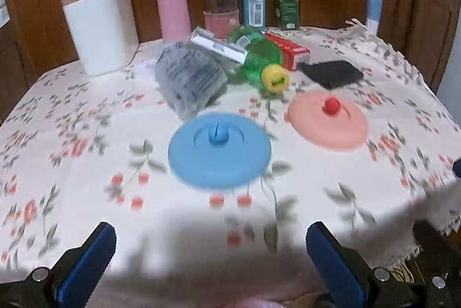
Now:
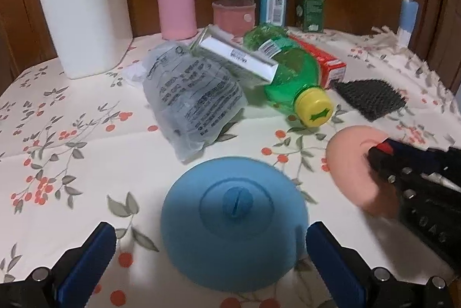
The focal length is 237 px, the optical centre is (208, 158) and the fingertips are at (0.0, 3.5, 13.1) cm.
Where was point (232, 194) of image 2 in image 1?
[213, 127]
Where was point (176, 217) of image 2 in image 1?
[178, 146]
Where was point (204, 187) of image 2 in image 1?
[197, 129]
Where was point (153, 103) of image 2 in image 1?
[162, 80]
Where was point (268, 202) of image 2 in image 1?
[240, 134]
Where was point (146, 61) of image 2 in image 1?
[152, 57]
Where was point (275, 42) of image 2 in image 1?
[247, 37]
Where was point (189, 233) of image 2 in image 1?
[187, 155]
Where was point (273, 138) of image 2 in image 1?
[248, 103]
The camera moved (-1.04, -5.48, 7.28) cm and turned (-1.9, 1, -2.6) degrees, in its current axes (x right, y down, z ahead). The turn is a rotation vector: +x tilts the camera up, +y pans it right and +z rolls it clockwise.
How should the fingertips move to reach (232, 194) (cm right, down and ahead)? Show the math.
In image 1: (213, 127)
Lens distortion: small
With the camera's turn undone = (213, 127) rotated by (1.9, -1, 2.6) degrees = (210, 119)
Parallax in y = 119 − 194 = -75 px
Pixels from centre = 119 − 158 = -39 px
Depth = (focal length × move down − pixels from centre × move ahead) / parallax = (237 × (-5.48) − (-39) × 7.28) / (-75) = (-1298.76 − (-283.92)) / (-75) = -1014.84 / (-75) = 13.5 cm
Right of the camera = (x − centre x) × depth / focal length = (232 − 208) × 13.5 / 237 = 1.4 cm
Down from the camera = (y − centre y) × depth / focal length = (194 − 158) × 13.5 / 237 = 2.1 cm
From the fingertips = (right, down, depth) − fingertips = (1.4, 2.1, 13.5) − (0.0, 3.5, 13.1) = (1.4, -1.4, 0.4) cm
Is that point where the fingertips would close? maybe
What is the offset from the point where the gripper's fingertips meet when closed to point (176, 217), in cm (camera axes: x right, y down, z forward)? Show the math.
In image 1: (178, 146)
Lens distortion: small
With the camera's turn undone = (178, 146) rotated by (1.9, -1, 2.6) degrees = (174, 137)
Parallax in y = 137 − 217 = -80 px
Pixels from centre = 137 − 158 = -21 px
Depth = (focal length × move down − pixels from centre × move ahead) / parallax = (237 × (-5.48) − (-21) × 7.28) / (-80) = (-1298.76 − (-152.88)) / (-80) = -1145.88 / (-80) = 14.3 cm
Right of the camera = (x − centre x) × depth / focal length = (176 − 208) × 14.3 / 237 = -1.9 cm
Down from the camera = (y − centre y) × depth / focal length = (217 − 158) × 14.3 / 237 = 3.6 cm
From the fingertips = (right, down, depth) − fingertips = (-1.9, 3.6, 14.3) − (0.0, 3.5, 13.1) = (-1.9, 0.1, 1.2) cm
Is that point where the fingertips would close? maybe
